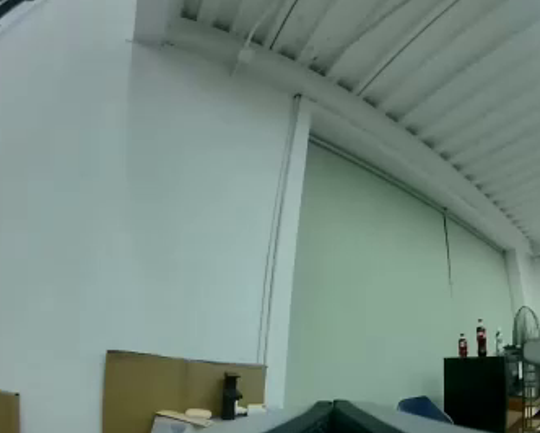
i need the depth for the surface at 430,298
about 66.6 in
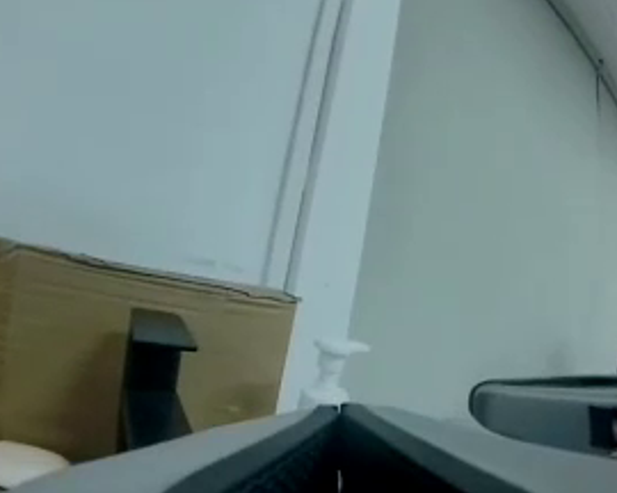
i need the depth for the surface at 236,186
about 16.0 in
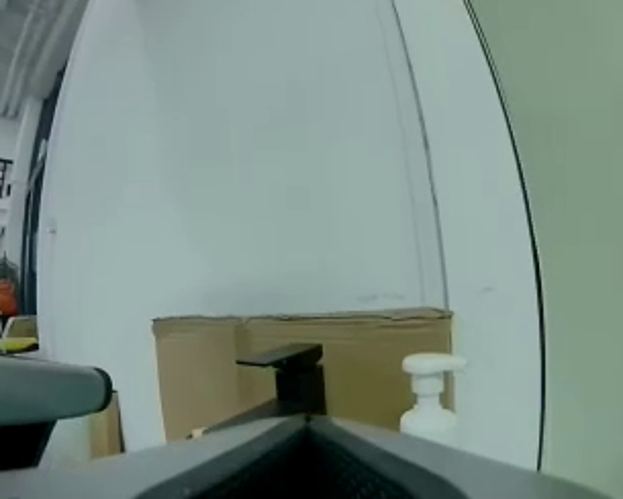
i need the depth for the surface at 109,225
about 36.3 in
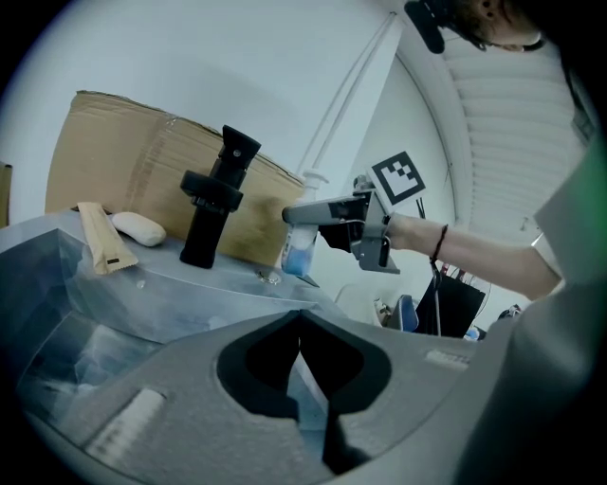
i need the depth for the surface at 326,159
about 12.3 in
